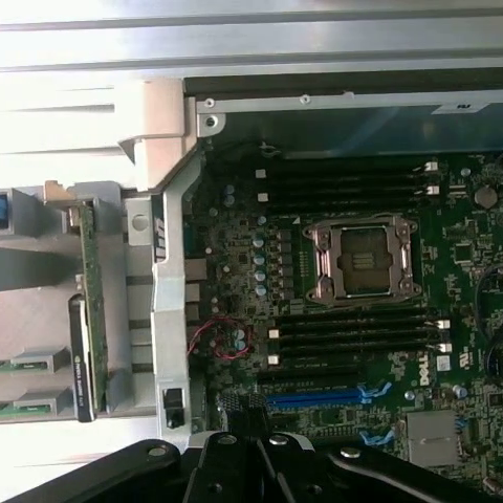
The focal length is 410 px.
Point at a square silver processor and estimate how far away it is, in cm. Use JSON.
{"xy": [431, 430], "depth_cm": 35.5}
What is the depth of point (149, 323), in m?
0.376
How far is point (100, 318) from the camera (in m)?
0.331
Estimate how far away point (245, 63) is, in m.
0.386
